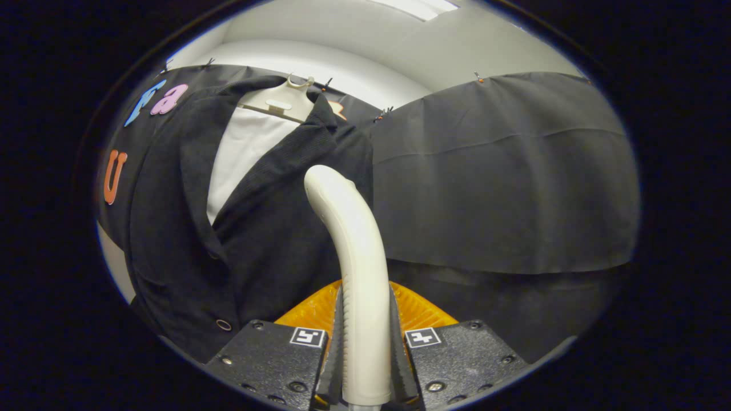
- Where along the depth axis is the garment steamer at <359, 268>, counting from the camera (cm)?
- 10.8 cm
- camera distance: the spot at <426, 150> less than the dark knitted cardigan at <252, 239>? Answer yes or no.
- No
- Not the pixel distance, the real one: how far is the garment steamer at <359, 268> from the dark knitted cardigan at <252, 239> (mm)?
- 163 mm
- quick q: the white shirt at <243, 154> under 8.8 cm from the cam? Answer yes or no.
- No
